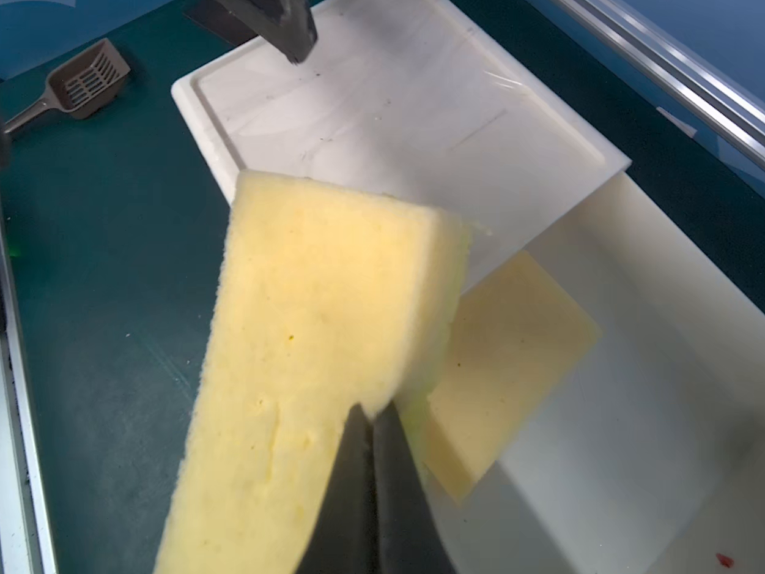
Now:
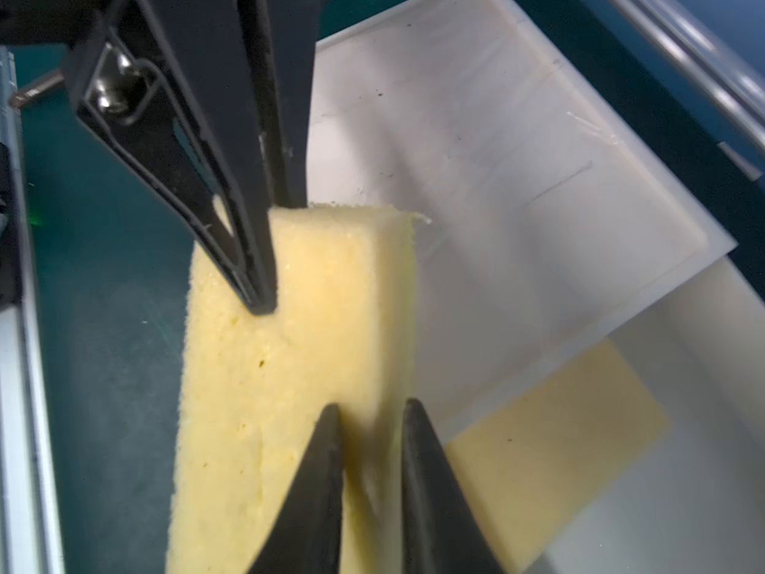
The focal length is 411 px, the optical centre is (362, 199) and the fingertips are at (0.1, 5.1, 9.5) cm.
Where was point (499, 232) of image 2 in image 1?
[427, 178]
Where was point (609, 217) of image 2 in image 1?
[521, 153]
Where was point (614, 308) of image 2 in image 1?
[527, 227]
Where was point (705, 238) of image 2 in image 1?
[604, 158]
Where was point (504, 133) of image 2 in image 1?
[428, 94]
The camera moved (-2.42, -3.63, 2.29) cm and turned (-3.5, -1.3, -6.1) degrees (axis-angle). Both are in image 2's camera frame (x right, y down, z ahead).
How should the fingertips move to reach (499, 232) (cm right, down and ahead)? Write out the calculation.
Same point in image 1: (427, 178)
Lens distortion: small
Without the rotation = (427, 178) rotated by (3.5, 1.3, 6.1) degrees = (440, 160)
Disparity in y = 160 - 232 = -72 px
Pixels from centre = 160 - 199 = -39 px
Depth = (focal length * move down - pixels from centre * move ahead) / disparity = (411 * (-3.63) - (-39) * 2.29) / (-72) = (-1491.93 - (-89.31)) / (-72) = -1402.62 / (-72) = 19.5 cm
Right of the camera = (x - centre x) * depth / focal length = (499 - 362) * 19.5 / 411 = 6.5 cm
Down from the camera = (y - centre y) * depth / focal length = (232 - 199) * 19.5 / 411 = 1.6 cm
Offset = (right, down, depth) - fingertips = (6.5, 1.6, 19.5) - (0.1, 5.1, 9.5) = (6.4, -3.5, 10.0) cm
Is that point where the fingertips would close? no
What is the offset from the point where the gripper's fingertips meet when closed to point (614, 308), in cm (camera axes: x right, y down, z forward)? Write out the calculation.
Same point in image 1: (527, 227)
Lens distortion: small
Without the rotation = (527, 227) rotated by (3.5, 1.3, 6.1) degrees = (535, 220)
Disparity in y = 220 - 308 = -88 px
Pixels from centre = 220 - 199 = 21 px
Depth = (focal length * move down - pixels from centre * move ahead) / disparity = (411 * (-3.63) - 21 * 2.29) / (-88) = (-1491.93 - 48.09) / (-88) = -1540.02 / (-88) = 17.5 cm
Right of the camera ≈ 10.7 cm
Down from the camera ≈ 4.3 cm
Offset = (right, down, depth) - fingertips = (10.7, 4.3, 17.5) - (0.1, 5.1, 9.5) = (10.6, -0.8, 8.0) cm
Is that point where the fingertips would close? no
